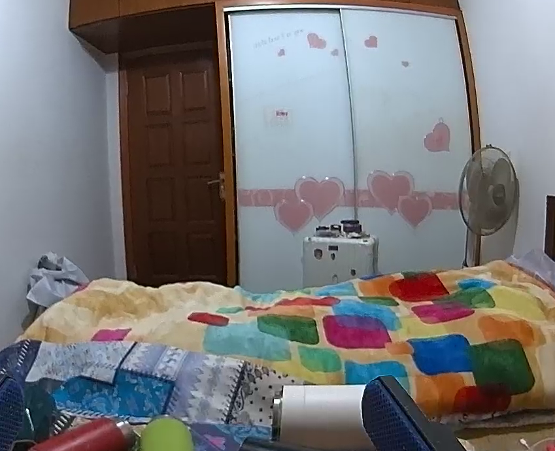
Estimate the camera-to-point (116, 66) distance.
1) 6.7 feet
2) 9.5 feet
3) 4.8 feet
2
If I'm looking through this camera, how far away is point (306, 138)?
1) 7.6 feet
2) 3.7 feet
1
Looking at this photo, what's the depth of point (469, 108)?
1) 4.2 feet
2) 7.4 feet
2
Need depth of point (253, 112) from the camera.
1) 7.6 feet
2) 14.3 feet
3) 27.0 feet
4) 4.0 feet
1
